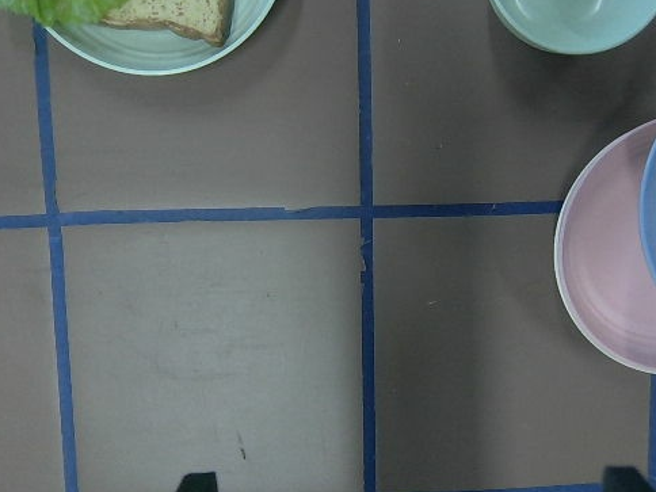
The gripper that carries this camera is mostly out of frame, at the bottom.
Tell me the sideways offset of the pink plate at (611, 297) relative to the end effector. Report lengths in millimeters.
Maybe 189 mm to the right.
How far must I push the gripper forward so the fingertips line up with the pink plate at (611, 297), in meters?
Approximately 0.347 m.
